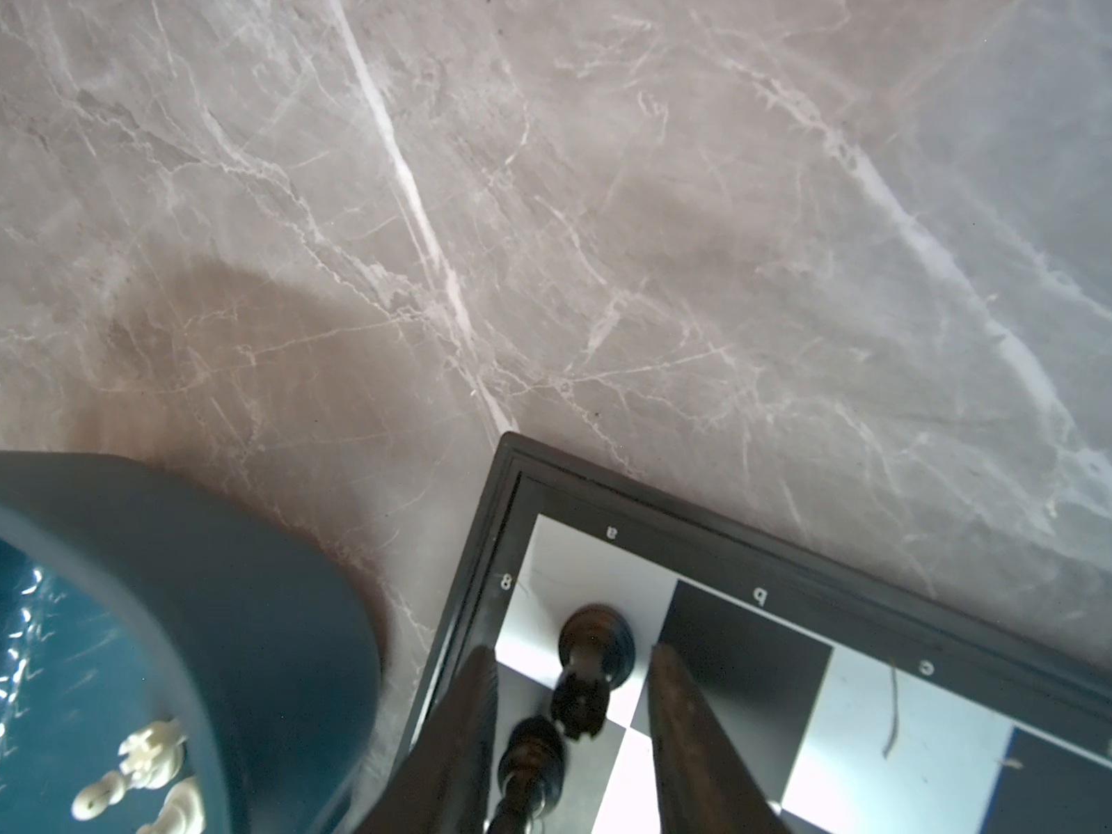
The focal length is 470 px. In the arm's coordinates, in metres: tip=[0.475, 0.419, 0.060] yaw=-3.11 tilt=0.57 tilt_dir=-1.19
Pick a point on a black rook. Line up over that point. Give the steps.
Black rook: at (594, 634)
Going straight down, the gripper lands at: (566, 671)
Error right in the picture ≈ 0.004 m
Error up in the picture ≈ 0.003 m
Picture right, in the arm's axes = (cos(yaw), sin(yaw)) = (cos(-3.11), sin(-3.11)) = (-1.000, -0.032)
Picture up, in the arm's axes = (-sin(yaw), cos(yaw)) = (0.032, -1.000)
Move = error right × picture right + error up × picture up = 0.004 × (-1.000, -0.032) + 0.003 × (0.032, -1.000) = (-0.004, -0.003) m
New position = tip + move = (0.475, 0.419) + (-0.004, -0.003) = (0.471, 0.416) m
Distance to move = √((-0.004)² + (-0.003)²) = 0.005 m
Lined up already (within 0.02 m)? 0.005 < 0.02, so yes
